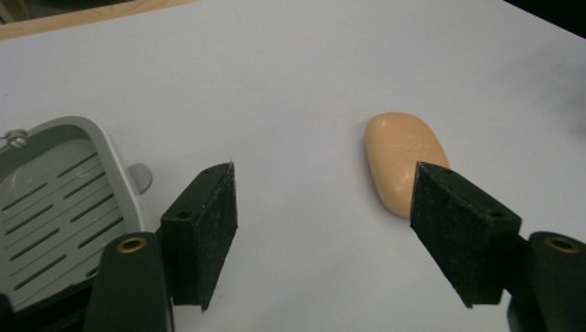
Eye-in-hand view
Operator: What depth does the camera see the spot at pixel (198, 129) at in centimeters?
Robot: 24.4cm.
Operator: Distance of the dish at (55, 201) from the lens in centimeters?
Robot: 16.1cm.
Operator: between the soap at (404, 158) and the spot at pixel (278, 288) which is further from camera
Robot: The soap at (404, 158).
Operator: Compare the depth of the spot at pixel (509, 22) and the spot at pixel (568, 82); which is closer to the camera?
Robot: The spot at pixel (568, 82).
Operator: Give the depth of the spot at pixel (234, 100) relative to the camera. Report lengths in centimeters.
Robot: 26.7cm.
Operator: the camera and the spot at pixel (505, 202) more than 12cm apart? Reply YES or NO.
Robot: YES.
